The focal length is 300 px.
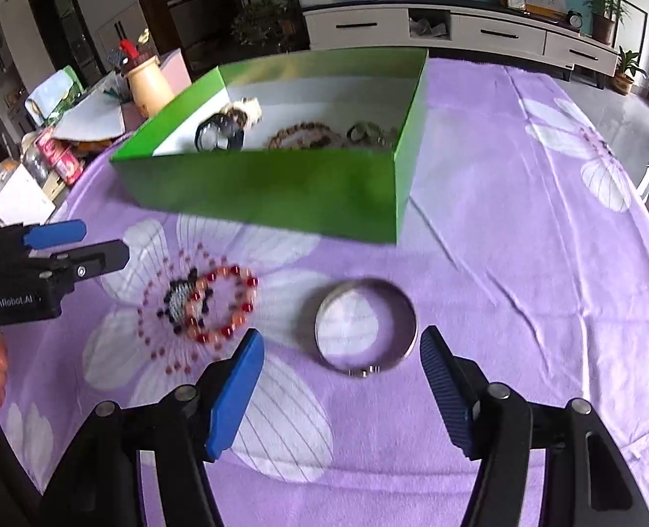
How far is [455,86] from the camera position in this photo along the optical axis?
12.80 inches

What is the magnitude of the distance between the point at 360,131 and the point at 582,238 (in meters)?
0.225

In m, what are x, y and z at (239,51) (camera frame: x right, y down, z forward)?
(-0.546, -1.289, 1.464)

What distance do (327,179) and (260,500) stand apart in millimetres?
186

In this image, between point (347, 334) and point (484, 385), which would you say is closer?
point (484, 385)

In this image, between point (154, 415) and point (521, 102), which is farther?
point (521, 102)

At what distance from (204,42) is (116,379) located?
3.441 meters

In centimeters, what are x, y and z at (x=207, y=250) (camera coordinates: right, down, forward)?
(-9.5, -1.0, 23.3)

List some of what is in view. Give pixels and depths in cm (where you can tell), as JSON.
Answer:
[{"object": "silver bangle", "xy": [366, 324]}, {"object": "red bead bracelet", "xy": [224, 302]}, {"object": "green box", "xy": [270, 192], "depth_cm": 19.4}]

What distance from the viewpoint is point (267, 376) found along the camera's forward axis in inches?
6.56

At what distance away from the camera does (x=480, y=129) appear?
0.262 meters

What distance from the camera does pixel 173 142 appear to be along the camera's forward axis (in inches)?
12.08

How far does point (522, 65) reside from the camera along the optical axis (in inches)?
49.04

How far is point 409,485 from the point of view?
11.7 cm

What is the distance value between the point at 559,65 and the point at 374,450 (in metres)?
2.147

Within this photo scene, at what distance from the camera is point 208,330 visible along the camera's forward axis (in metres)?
0.192

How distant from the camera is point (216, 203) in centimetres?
23.0

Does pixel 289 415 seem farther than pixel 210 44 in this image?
No
